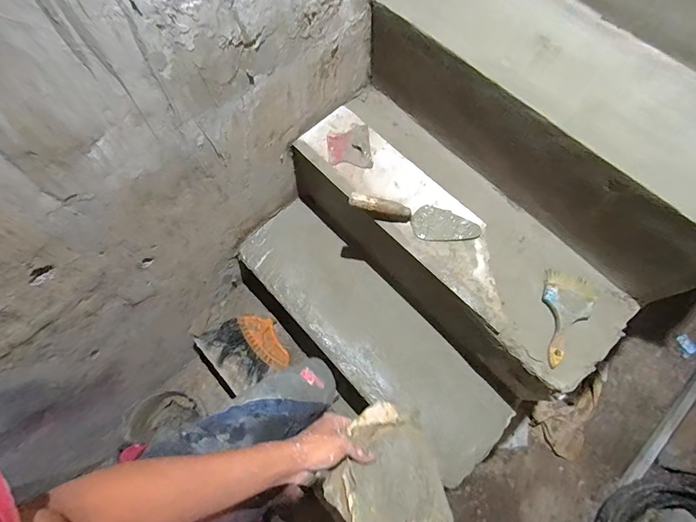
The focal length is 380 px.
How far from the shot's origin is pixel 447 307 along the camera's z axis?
99.2cm

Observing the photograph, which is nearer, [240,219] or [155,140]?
[155,140]

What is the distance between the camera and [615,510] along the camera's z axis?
1.428m

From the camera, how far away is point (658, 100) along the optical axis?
2.377 feet

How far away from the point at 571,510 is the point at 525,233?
1305 millimetres

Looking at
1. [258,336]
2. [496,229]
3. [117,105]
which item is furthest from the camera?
[258,336]

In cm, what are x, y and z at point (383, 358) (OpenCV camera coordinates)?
(9.7, 26.3, 102.8)

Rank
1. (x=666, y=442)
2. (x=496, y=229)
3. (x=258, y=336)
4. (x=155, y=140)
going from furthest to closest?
(x=666, y=442) → (x=258, y=336) → (x=496, y=229) → (x=155, y=140)

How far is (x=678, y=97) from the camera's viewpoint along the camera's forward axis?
2.370 feet

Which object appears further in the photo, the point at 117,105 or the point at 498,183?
the point at 498,183

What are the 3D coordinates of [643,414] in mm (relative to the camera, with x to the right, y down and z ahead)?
(1310, 680, 1691)

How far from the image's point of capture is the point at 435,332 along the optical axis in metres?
1.022

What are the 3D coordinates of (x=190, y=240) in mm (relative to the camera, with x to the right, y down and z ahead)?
(-401, -52, 973)

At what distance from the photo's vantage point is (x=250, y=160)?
0.908m

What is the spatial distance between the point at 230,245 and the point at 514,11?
0.901m

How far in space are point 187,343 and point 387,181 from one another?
93.8 centimetres

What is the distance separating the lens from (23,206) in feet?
1.981

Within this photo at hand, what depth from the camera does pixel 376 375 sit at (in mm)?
1016

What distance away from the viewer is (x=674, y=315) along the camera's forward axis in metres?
1.899

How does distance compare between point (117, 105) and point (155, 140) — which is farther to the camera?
point (155, 140)

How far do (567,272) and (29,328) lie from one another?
1148 mm

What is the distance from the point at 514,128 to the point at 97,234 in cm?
87.8

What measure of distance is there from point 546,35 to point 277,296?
0.878 metres
